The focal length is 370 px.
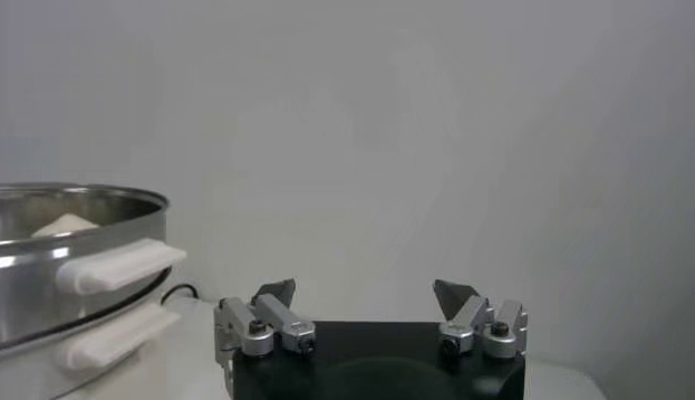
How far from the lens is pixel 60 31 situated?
0.65 metres

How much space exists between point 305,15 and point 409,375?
0.54 metres

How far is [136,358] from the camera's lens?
343 mm

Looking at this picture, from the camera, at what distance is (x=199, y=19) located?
0.59 m

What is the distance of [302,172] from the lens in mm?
575

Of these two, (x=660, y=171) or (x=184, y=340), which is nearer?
(x=660, y=171)

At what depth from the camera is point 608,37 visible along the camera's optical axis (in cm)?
44.6

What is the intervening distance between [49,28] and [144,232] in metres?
0.58

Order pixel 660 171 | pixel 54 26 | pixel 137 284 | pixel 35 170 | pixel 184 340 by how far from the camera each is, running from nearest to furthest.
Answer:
1. pixel 137 284
2. pixel 660 171
3. pixel 184 340
4. pixel 54 26
5. pixel 35 170

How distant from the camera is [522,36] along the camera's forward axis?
1.540ft

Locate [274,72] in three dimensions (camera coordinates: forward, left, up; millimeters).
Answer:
(566, 112, 198)

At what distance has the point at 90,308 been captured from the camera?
0.28 metres

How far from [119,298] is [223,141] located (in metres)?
0.34

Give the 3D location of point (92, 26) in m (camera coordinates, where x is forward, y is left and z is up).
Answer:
(0.632, 0.445, 0.302)

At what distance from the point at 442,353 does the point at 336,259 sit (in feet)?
1.45

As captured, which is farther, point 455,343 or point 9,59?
point 9,59

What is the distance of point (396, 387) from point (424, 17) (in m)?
0.50

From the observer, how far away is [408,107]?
1.703 ft

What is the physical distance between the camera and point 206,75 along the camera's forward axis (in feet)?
1.95

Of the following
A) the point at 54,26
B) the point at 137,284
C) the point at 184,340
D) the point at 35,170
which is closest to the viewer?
the point at 137,284

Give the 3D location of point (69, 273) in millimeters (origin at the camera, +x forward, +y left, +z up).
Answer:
(258, 197, -52)

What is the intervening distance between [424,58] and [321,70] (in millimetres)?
151

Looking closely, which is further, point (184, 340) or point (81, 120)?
point (81, 120)
